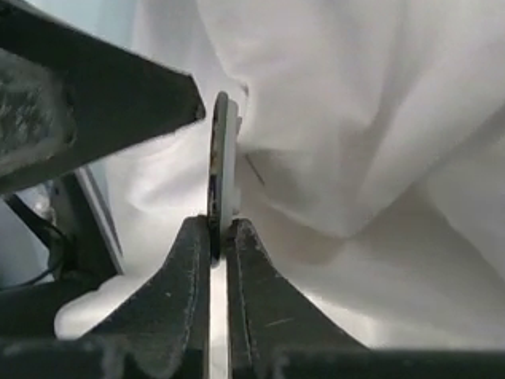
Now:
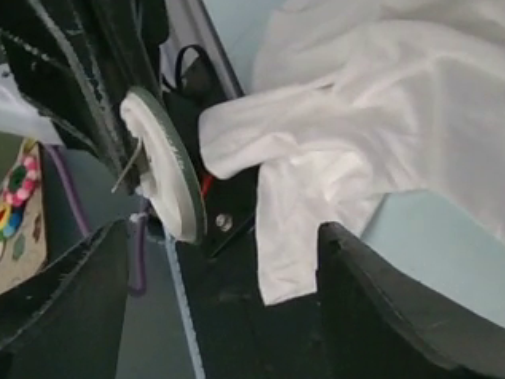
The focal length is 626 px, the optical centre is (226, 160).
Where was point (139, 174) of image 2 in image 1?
moved
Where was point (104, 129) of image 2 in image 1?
moved
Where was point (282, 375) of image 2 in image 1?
out of view
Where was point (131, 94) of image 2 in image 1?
moved
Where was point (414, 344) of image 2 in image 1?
on the gripper
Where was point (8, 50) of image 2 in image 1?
moved
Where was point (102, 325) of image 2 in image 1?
on the gripper
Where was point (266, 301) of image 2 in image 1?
out of view
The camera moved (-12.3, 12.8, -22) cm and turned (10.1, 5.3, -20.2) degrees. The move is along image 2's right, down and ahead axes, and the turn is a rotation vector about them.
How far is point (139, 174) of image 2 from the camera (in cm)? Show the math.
In image 1: it moved, so can't triangulate
Depth: about 17.4 cm
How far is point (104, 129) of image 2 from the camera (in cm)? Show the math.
In image 1: it moved, so can't triangulate
Depth: about 17.6 cm
